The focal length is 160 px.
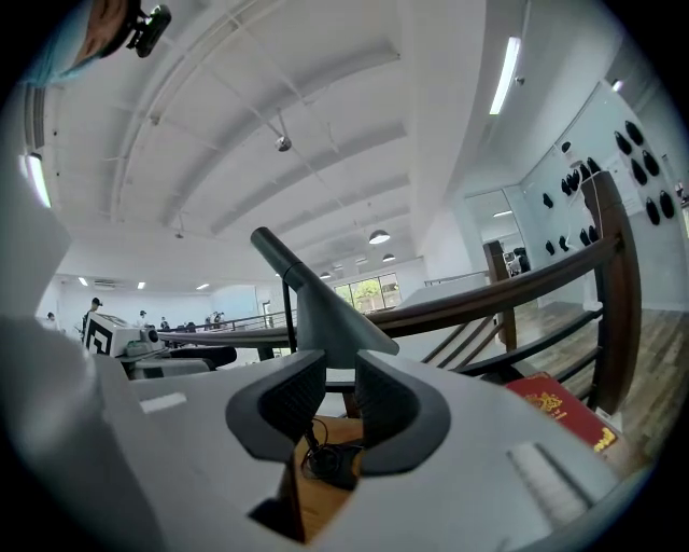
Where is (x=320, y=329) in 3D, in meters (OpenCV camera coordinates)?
(-0.030, 0.086, 0.230)

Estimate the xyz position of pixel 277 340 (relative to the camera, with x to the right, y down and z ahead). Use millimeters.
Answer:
(-243, 264, 571)

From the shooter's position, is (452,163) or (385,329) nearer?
(385,329)

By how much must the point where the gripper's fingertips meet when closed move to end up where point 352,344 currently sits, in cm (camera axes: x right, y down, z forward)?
(2.3, 5.0, 10.9)

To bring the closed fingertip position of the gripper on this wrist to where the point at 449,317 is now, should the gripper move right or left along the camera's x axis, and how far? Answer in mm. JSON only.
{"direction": "right", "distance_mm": 302}

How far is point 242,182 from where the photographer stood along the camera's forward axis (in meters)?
2.88

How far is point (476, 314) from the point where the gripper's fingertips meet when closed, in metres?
0.46

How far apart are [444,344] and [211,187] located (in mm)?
4740

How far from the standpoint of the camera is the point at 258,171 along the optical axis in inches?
109.29

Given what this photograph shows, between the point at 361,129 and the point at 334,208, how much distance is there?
2.33 metres

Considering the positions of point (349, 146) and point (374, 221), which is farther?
point (374, 221)

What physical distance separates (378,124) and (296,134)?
4.802ft

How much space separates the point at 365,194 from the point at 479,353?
4.24 m

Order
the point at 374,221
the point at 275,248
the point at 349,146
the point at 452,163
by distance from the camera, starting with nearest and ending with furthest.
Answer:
1. the point at 275,248
2. the point at 452,163
3. the point at 349,146
4. the point at 374,221

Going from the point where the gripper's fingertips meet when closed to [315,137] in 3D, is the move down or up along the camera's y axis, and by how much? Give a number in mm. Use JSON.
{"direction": "up", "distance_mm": 2410}

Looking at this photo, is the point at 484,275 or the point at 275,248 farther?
the point at 484,275

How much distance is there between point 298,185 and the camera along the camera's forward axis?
344.0cm

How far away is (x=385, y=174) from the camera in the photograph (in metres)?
3.63

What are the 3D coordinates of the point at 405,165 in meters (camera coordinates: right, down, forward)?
(1.573, -2.572, 3.402)

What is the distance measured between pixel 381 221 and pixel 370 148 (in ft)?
9.68

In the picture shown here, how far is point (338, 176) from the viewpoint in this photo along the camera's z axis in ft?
11.25

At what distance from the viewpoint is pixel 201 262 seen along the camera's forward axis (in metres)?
3.86

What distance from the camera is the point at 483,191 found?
2.42 meters

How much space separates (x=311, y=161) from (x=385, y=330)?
3500 mm

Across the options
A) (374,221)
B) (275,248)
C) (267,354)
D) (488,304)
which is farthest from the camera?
(374,221)

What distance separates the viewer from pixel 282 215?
439.6cm

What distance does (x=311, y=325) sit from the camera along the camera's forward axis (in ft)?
0.77
